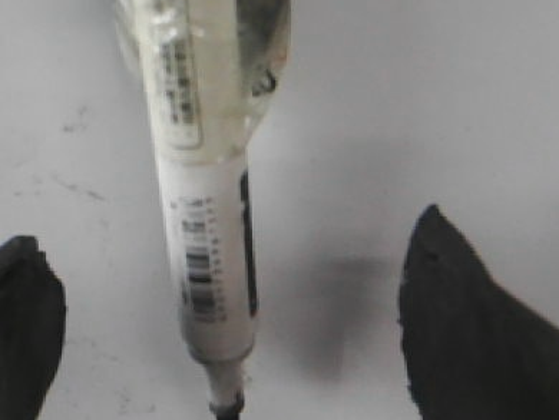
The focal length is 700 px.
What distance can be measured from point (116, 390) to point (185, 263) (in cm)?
5.8

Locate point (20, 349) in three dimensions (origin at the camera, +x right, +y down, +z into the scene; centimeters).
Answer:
(-3.8, 2.0, 10.4)

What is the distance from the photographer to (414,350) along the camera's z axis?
122 mm

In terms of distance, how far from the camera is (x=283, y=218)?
0.465ft

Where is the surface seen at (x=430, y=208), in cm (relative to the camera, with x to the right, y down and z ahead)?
(2.6, 0.0, 12.5)

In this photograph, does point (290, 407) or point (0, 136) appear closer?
point (0, 136)

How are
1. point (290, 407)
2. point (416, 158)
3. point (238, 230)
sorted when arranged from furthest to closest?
point (290, 407) → point (416, 158) → point (238, 230)

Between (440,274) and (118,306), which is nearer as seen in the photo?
(440,274)

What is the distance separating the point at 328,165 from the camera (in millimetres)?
137

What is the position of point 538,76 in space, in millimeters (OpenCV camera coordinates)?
(47, -24, 130)

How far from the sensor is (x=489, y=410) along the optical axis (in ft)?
0.313

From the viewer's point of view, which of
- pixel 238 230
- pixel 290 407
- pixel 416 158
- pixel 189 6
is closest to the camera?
pixel 189 6

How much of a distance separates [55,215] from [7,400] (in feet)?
0.151

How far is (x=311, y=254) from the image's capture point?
0.479 feet

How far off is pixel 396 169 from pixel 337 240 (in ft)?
0.062

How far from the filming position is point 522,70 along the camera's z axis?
130 mm

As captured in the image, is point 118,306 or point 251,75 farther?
point 118,306

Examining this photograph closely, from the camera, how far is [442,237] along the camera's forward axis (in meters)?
0.114

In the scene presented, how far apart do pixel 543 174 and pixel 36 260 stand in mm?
95

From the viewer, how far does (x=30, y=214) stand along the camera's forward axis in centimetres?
13.8

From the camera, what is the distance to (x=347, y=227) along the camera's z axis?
0.470ft

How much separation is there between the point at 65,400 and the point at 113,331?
2.2 centimetres
